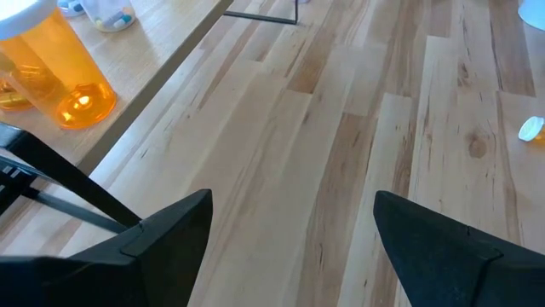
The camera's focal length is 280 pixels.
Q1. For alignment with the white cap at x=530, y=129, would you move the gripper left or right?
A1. Right

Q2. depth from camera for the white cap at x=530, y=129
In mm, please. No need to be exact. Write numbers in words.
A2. Three hundred millimetres

